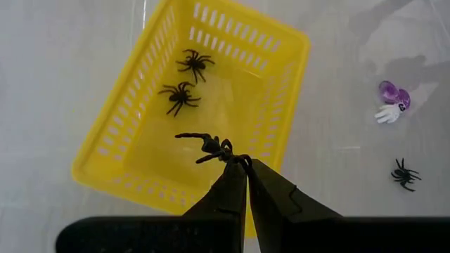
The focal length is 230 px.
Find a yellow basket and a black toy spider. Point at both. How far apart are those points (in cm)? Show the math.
Yellow basket: pixel (135, 162), depth ≈ 17.4 cm
Black toy spider: pixel (194, 60), depth ≈ 20.5 cm
Offset across the image ≈ 9.6 cm
Depth offset = 20.5 − 17.4 = 3.1 cm
Straight-line distance = √(offset across the image² + depth offset²) = √(9.6² + 3.1²) = 10.1 cm
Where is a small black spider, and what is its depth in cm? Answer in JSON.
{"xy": [403, 176], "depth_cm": 23.4}
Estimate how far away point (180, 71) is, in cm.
20.0
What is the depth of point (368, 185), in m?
0.222
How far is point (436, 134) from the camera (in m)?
0.257
